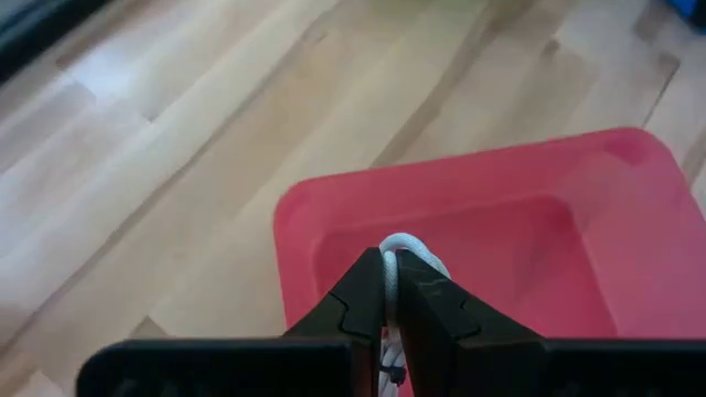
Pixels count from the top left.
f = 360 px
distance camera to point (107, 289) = 7.9 in
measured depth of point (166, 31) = 10.0 in
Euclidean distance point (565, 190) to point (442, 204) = 3.1 in
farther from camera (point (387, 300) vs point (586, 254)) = Point (586, 254)
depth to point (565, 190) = 8.9 in
